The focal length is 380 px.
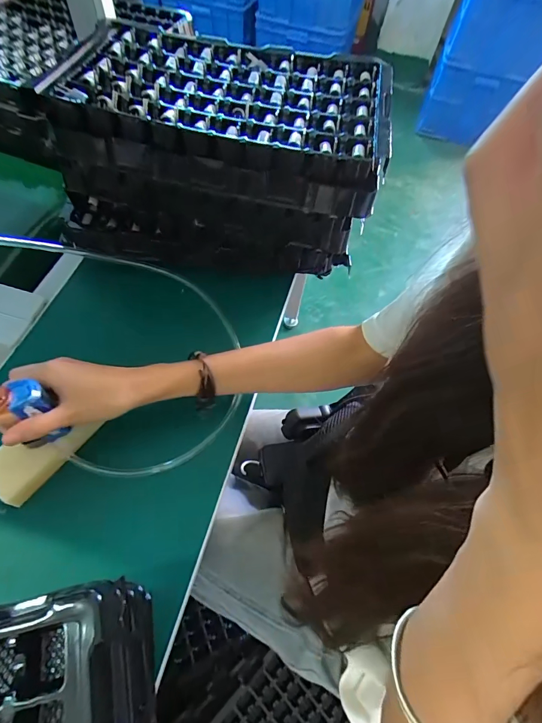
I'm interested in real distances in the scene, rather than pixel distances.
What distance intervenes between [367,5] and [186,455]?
2.288 meters

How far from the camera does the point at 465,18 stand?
4.862 feet

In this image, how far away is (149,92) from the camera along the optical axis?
39.1 centimetres

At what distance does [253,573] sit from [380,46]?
232.1 centimetres

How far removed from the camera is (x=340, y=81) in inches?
16.97

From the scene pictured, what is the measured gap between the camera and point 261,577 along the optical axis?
0.431m

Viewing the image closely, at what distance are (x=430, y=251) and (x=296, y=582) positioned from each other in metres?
1.818

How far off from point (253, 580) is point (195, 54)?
1.994 feet

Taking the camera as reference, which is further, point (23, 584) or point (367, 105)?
point (367, 105)

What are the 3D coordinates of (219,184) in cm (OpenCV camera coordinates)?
(-5.3, -18.5, 39.4)

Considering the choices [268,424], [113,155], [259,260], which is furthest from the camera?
[268,424]

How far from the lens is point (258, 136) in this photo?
37.1cm

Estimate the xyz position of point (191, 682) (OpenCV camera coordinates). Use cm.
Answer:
(-16.0, 64.1, 75.5)

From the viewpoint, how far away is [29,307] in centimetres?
48.1

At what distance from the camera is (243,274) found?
20.93 inches

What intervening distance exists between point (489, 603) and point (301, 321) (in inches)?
52.29

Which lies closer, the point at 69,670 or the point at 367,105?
the point at 69,670

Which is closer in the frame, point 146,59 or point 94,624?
point 94,624

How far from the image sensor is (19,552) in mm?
355

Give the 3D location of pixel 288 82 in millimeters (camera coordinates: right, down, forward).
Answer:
(19, -314, 425)

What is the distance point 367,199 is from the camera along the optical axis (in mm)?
390

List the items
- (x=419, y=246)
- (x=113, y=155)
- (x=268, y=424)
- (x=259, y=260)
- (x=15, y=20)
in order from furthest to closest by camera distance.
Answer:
(x=419, y=246), (x=15, y=20), (x=268, y=424), (x=259, y=260), (x=113, y=155)

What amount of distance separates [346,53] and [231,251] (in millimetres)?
1841
